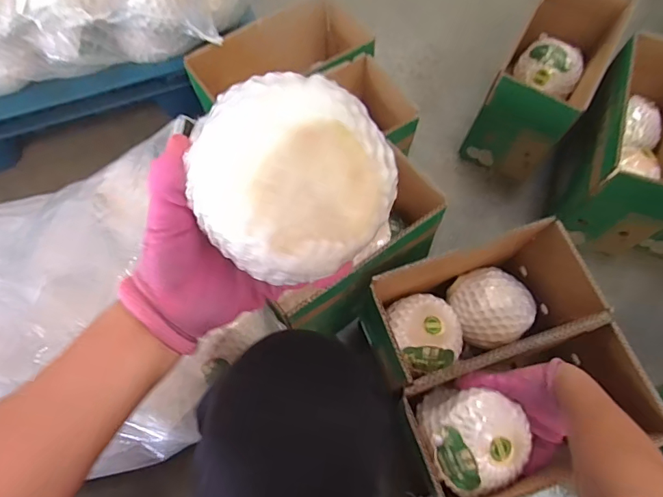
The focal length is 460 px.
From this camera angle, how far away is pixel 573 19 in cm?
85.4

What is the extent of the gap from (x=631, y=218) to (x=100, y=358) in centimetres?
75.8

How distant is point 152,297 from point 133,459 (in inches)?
16.41

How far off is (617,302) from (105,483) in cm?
94.9

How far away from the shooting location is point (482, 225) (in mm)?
853

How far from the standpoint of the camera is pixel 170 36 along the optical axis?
0.749m

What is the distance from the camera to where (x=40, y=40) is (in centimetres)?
70.9

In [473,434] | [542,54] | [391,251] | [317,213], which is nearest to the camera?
[317,213]

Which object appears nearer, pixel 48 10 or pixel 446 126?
pixel 48 10

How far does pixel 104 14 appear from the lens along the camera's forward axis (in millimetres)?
662

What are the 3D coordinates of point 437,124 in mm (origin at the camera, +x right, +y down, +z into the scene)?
(217, -249, 950)

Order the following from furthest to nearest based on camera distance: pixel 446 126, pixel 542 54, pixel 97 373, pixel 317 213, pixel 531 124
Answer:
pixel 446 126 → pixel 542 54 → pixel 531 124 → pixel 97 373 → pixel 317 213

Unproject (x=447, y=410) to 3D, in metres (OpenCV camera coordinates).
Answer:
(0.137, 0.193, 0.525)

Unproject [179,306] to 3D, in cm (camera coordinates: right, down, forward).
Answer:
(-10.3, 4.1, 31.0)

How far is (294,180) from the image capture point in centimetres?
23.2

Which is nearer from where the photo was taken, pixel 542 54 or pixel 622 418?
pixel 622 418

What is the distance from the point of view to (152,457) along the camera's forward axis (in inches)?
23.91

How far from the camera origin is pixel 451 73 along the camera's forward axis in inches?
39.46

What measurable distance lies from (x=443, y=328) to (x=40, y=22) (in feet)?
2.243

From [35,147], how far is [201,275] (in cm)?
79.1

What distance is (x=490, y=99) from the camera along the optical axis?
766 mm

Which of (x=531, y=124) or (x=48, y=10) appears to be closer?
(x=48, y=10)

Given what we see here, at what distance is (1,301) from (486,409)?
59.9cm
